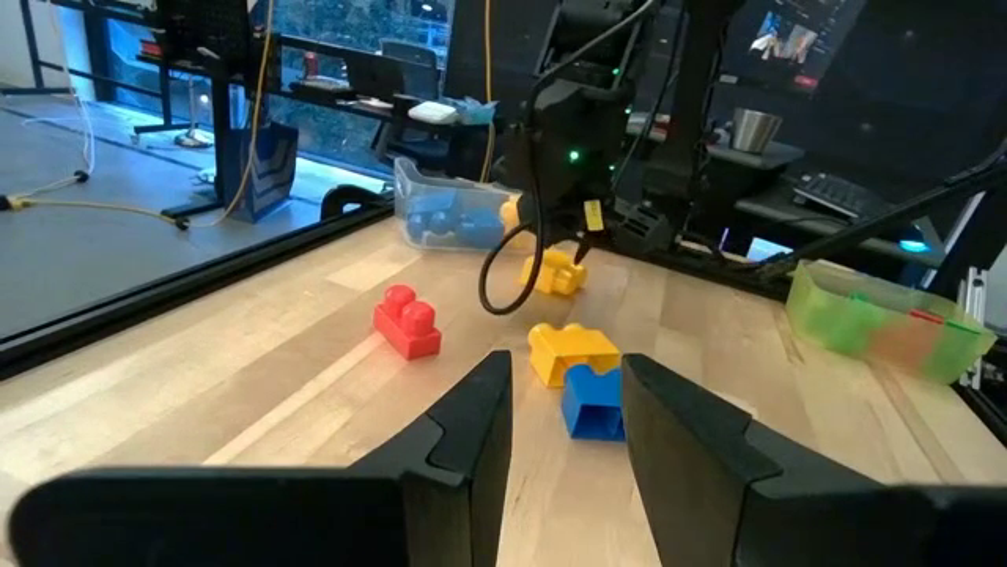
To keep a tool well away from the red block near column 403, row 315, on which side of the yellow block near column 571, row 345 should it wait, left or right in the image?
right
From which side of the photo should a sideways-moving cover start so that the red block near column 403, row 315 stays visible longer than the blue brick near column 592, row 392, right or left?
right
